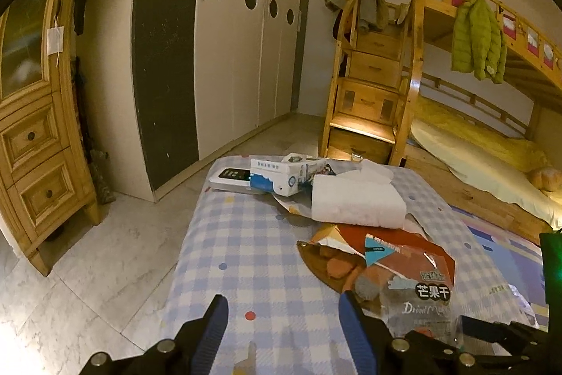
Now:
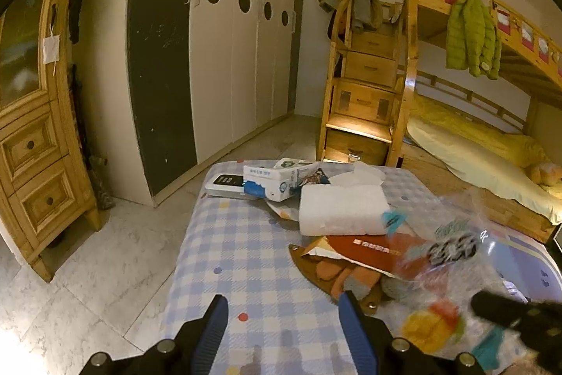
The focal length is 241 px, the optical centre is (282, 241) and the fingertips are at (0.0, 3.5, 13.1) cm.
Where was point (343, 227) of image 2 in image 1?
[357, 216]
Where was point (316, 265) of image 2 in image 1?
[326, 263]
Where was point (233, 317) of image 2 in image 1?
[240, 315]
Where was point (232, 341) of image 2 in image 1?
[238, 341]
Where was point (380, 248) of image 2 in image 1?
[391, 246]
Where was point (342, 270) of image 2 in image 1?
[354, 268]
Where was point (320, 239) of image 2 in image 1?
[332, 228]
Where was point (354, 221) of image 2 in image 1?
[368, 210]
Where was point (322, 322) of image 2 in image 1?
[331, 322]
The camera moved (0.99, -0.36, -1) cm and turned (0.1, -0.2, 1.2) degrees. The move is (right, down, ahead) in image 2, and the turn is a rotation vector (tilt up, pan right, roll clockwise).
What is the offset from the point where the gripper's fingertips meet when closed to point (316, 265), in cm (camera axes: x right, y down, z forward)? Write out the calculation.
Same point in image 1: (326, 263)
Lens distortion: too large to triangulate
Depth ~ 25.2 cm
Right of the camera = (x - centre x) * depth / focal length = (316 - 282) * 25.2 / 241 = 3.6 cm
Down from the camera = (y - centre y) * depth / focal length = (265 - 241) * 25.2 / 241 = 2.5 cm
Offset = (right, down, depth) - fingertips = (3.6, 2.5, 25.2) - (0.0, 3.5, 13.1) = (3.6, -1.0, 12.1) cm
If I closed now, would that point be between the fingertips? no
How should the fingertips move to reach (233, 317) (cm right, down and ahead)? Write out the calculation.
Same point in image 1: (240, 315)
Lens distortion: small
With the camera's turn undone = (240, 315) rotated by (-0.1, 0.2, -1.2) degrees = (242, 316)
Parallax in x = 242 - 233 = 9 px, too small to triangulate
Depth ~ 21.0 cm
Right of the camera ~ -4.5 cm
Down from the camera ~ 6.9 cm
Offset = (right, down, depth) - fingertips = (-4.5, 6.9, 21.0) - (0.0, 3.5, 13.1) = (-4.5, 3.4, 7.9) cm
If I closed now, would that point be between the fingertips? no
